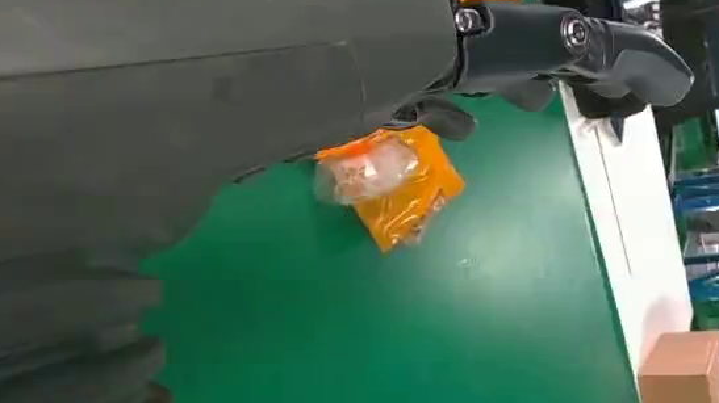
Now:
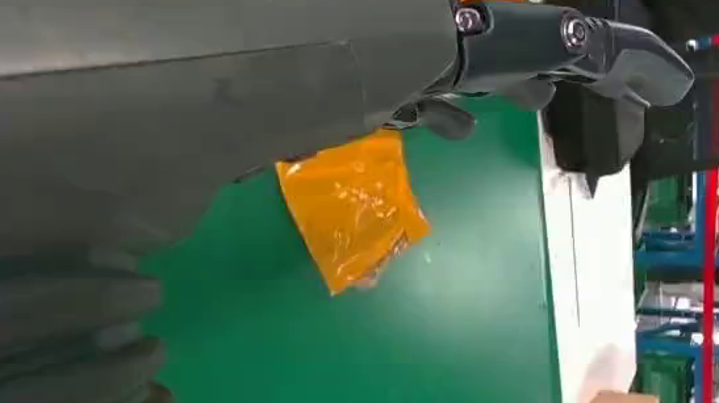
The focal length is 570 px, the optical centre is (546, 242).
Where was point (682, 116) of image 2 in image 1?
[694, 53]
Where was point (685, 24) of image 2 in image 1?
out of view
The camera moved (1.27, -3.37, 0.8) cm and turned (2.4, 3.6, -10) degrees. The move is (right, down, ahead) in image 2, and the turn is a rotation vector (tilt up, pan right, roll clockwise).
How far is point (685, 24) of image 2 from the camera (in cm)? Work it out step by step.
Match in image 1: out of view, so can't triangulate
Depth ≈ 82.3 cm
